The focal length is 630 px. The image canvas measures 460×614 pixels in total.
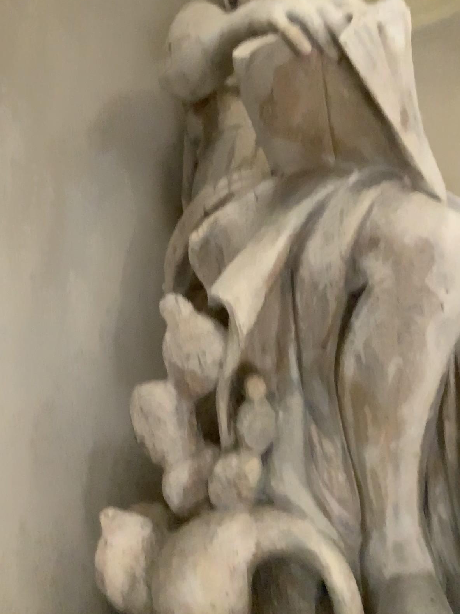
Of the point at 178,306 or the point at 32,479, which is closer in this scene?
the point at 178,306

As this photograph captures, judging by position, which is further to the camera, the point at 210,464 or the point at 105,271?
the point at 105,271

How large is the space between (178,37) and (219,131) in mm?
346

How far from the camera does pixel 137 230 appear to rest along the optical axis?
8.14 feet

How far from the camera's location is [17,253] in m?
1.89

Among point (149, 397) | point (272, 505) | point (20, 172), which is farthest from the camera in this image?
point (20, 172)

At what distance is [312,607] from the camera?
1440mm

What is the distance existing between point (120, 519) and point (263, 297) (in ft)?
2.13

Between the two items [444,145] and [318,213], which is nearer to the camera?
[318,213]

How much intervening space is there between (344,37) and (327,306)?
59cm

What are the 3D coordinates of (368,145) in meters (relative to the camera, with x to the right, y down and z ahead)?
(0.34, -0.39, 1.52)

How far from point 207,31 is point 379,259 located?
1.12m

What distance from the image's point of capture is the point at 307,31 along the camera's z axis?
57.7 inches

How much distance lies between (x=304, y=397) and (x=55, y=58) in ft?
5.39

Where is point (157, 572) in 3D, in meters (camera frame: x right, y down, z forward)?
(-0.16, 0.58, 1.39)

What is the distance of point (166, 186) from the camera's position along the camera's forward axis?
272cm

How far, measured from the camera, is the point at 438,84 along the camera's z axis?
12.5 feet

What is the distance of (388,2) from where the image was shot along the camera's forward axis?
4.69 feet

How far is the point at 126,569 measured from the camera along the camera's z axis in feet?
4.86

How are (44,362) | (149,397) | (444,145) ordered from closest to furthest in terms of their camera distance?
(149,397) → (44,362) → (444,145)

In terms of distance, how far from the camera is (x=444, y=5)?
4.03 m

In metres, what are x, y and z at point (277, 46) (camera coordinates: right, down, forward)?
(0.11, -0.62, 1.47)

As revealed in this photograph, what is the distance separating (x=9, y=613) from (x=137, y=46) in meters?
2.48
